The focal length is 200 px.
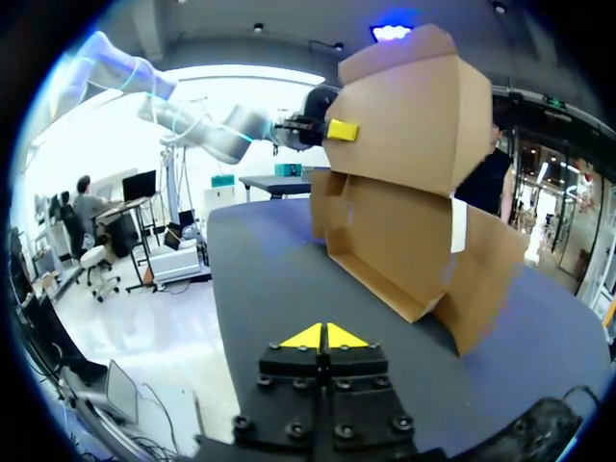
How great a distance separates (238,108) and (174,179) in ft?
4.727

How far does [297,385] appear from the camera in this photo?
0.068 metres

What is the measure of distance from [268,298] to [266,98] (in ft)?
11.112

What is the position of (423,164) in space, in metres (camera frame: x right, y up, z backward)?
(0.090, 0.074, -0.153)

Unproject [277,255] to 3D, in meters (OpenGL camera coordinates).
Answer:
(-0.078, -0.014, -0.347)

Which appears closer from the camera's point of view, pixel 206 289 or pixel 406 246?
pixel 406 246

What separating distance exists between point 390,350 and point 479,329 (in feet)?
0.302

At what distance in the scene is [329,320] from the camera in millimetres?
210

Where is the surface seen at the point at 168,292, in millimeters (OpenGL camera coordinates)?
(-1262, -367, -1278)

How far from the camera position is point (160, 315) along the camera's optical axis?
103.1 cm

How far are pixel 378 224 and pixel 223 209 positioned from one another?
1.924 ft

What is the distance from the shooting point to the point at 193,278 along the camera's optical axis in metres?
1.474

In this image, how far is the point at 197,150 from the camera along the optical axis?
2192 millimetres

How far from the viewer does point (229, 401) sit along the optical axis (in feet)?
2.099

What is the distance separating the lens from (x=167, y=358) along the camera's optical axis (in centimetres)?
74.2

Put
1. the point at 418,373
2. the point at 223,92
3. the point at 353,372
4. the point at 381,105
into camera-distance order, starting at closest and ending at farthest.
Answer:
the point at 353,372
the point at 418,373
the point at 381,105
the point at 223,92

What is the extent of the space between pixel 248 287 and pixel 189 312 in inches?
50.07

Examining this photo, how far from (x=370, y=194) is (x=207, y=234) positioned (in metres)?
0.381

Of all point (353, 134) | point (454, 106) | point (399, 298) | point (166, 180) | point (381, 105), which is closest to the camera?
point (454, 106)

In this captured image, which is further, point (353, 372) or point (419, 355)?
point (419, 355)

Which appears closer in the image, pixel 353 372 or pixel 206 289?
pixel 353 372

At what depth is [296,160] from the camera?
316.7 cm

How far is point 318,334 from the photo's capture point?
11.0cm
